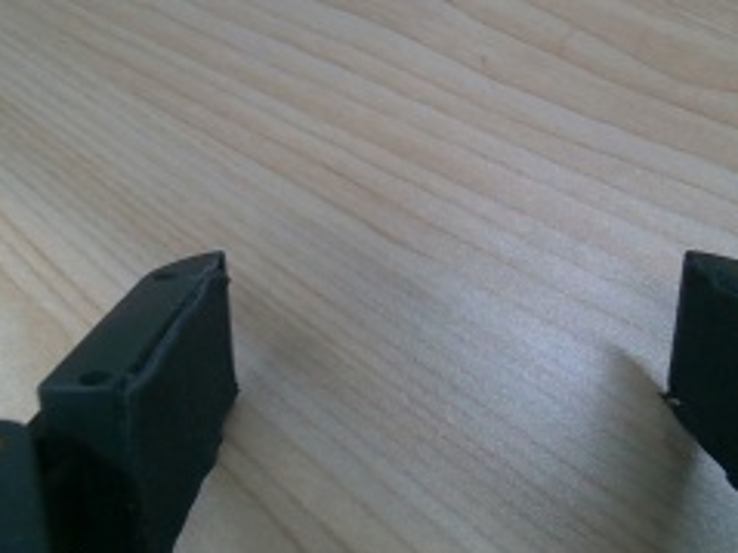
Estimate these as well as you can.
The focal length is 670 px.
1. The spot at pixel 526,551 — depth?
That's 9.8cm.
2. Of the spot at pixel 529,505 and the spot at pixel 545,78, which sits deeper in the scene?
The spot at pixel 545,78 is farther.
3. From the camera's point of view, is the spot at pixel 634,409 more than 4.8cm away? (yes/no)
yes
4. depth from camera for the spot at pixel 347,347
The spot at pixel 347,347 sits about 11.2cm away.
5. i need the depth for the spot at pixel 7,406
It's about 10.8cm away.
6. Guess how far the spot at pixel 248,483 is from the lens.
Depth: 10.2cm.
